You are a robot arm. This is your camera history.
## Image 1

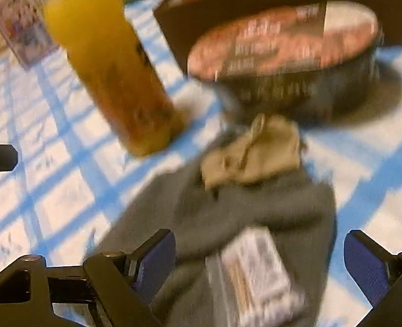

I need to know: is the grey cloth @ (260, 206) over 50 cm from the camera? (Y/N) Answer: N
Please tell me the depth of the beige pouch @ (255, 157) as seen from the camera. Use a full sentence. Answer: The beige pouch @ (255, 157) is at a depth of 33.9 cm.
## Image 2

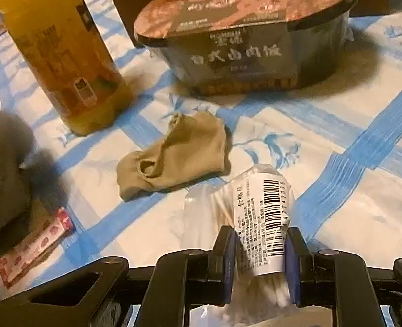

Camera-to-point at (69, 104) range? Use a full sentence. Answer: Seen from the camera, the point at (69, 104) lies at a depth of 37.0 cm.
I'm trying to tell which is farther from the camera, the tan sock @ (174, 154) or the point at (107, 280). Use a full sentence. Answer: For the tan sock @ (174, 154) versus the point at (107, 280), the deeper object is the tan sock @ (174, 154).
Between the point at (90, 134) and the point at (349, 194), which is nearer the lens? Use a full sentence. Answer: Comparing the point at (349, 194) and the point at (90, 134), the smaller distance from the camera belongs to the point at (349, 194).
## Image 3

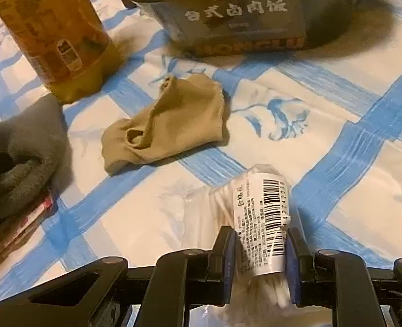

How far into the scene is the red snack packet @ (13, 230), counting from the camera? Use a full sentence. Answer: Seen from the camera, the red snack packet @ (13, 230) lies at a depth of 27.0 cm.
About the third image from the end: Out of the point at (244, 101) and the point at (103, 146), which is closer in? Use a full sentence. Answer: The point at (244, 101) and the point at (103, 146) differ in depth, and the closer of them is the point at (244, 101).
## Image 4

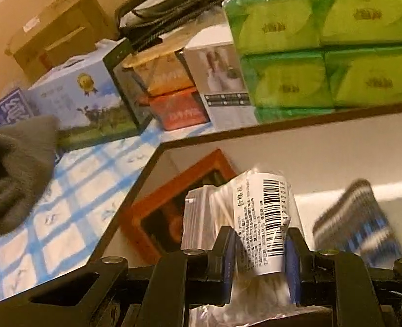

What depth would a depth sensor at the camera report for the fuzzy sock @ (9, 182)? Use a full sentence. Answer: The fuzzy sock @ (9, 182) is at a depth of 27.8 cm.
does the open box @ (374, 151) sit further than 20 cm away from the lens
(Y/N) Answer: Y
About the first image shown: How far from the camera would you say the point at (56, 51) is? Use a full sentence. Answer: As far as I can tell, the point at (56, 51) is 100.0 cm from the camera.
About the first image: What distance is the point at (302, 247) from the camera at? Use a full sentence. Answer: The distance from the camera to the point at (302, 247) is 27.4 cm.
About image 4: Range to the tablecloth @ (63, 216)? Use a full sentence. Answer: The distance between the camera and the tablecloth @ (63, 216) comes out to 69.0 cm.
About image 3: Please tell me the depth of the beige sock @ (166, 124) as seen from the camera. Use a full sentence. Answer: The beige sock @ (166, 124) is at a depth of 25.7 cm.
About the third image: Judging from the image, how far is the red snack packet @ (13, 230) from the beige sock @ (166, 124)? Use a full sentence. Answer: distance from the red snack packet @ (13, 230) to the beige sock @ (166, 124) is roughly 15.4 cm
